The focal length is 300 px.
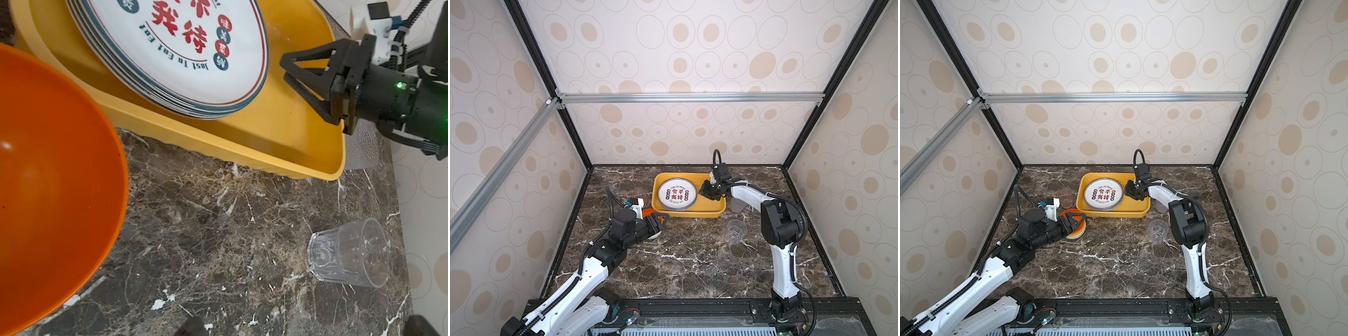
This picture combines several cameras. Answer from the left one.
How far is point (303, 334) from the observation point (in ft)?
1.25

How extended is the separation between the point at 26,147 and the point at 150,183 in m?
0.11

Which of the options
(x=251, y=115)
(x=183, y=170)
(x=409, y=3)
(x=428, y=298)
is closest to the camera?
(x=183, y=170)

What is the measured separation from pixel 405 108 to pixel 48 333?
333 mm

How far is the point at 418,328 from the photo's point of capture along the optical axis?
7.5cm

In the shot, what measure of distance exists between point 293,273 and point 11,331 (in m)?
0.30

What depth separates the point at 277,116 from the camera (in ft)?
1.39

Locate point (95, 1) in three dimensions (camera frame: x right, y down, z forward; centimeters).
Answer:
(-9.0, -11.5, 25.5)

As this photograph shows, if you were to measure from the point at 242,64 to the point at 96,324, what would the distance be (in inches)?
10.22

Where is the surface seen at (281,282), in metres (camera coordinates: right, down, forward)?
(0.073, 0.133, 0.373)

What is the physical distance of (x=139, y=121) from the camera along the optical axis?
0.747 feet

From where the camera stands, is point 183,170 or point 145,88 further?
point 183,170

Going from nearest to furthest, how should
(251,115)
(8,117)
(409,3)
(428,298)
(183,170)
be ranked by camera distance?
(8,117)
(183,170)
(251,115)
(409,3)
(428,298)

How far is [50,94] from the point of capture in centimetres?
17.1

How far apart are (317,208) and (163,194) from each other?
0.25 metres

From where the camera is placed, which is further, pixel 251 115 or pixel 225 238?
pixel 251 115

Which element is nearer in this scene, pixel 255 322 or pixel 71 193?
pixel 71 193

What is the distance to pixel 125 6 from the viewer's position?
28.2 centimetres

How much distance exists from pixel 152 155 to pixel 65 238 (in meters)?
0.12

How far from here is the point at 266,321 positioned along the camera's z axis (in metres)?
0.35

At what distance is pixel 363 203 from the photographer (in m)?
0.55

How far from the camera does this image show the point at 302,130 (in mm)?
448

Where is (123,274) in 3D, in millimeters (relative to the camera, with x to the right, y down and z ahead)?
(-74, 78, 270)
